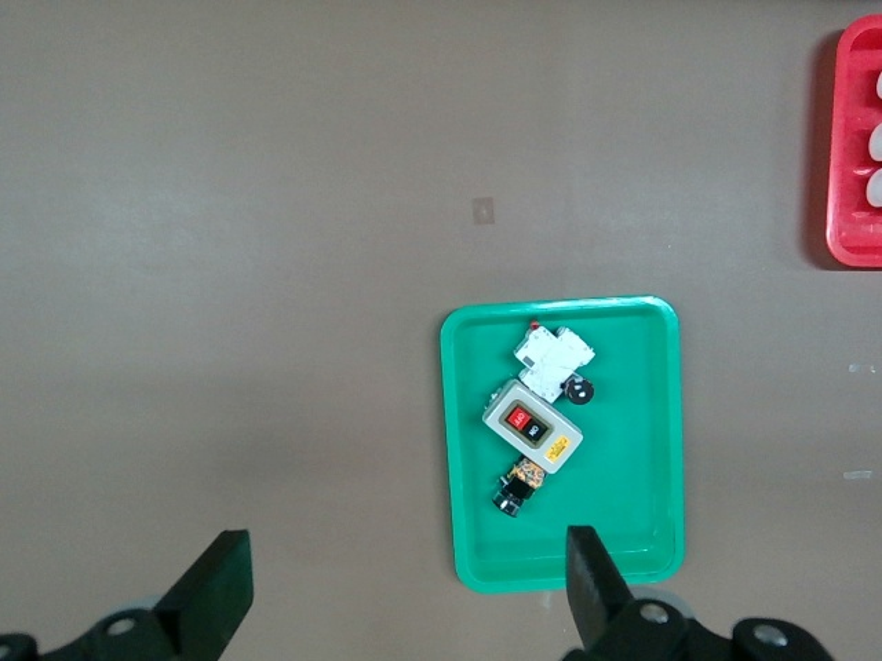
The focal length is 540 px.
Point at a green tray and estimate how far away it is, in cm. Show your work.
Pixel: (620, 485)
Edges: (449, 450), (681, 438)
Span in pixels = √((681 − 449)² + (450 − 438)²) = 232 px
Physical span ≈ 26.5 cm
Depth = focal length × physical span ÷ span in pixels = 540 × 26.5 ÷ 232 = 61.7 cm
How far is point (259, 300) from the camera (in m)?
0.608
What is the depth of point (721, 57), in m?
0.584
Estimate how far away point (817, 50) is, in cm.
58.3
